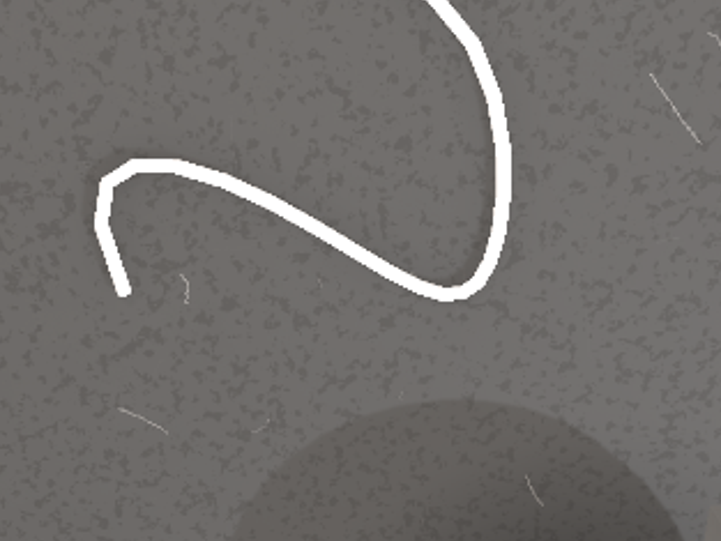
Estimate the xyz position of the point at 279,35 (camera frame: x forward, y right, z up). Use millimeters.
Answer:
(330, -22, 63)

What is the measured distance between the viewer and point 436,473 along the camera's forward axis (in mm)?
391

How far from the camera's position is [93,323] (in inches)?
14.18

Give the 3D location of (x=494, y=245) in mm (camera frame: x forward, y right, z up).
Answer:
(355, 39, 7)

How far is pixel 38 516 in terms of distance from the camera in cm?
38.7

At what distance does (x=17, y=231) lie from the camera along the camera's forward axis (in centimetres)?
34.6

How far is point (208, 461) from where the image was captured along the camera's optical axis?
38.3 cm

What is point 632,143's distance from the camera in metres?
0.350

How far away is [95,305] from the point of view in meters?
0.358

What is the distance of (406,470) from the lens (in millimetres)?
390

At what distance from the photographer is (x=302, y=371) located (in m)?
0.372
